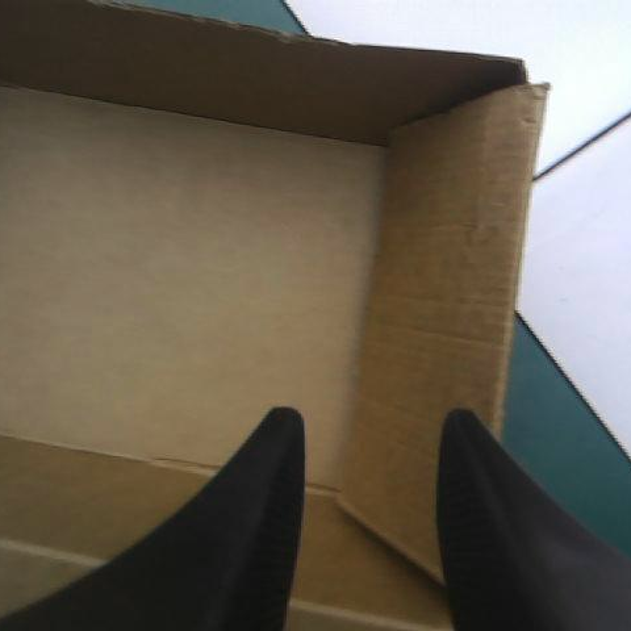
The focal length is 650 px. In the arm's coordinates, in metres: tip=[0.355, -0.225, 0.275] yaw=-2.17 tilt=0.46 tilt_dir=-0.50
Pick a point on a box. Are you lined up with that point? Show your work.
Box: at (214, 222)
Spot straight below the gripper: (383, 387)
Error right in the picture ≈ -0.088 m
Error up in the picture ≈ 0.083 m
Picture right, in the arm's axes = (cos(yaw), sin(yaw)) = (cos(-2.17), sin(-2.17)) = (-0.564, -0.826)
Picture up, in the arm's axes = (-sin(yaw), cos(yaw)) = (0.826, -0.564)
Move = error right * picture right + error up * picture up = -0.088 * (-0.564, -0.826) + 0.083 * (0.826, -0.564) = (0.118, 0.026) m
Goal = tip + move = (0.355, -0.225) + (0.118, 0.026) = (0.473, -0.199) m
Length of the move = sqrt(0.118^2 + 0.026^2) = 0.121 m
Lined up (within 0.02 m)? 0.121 >= 0.02, so no
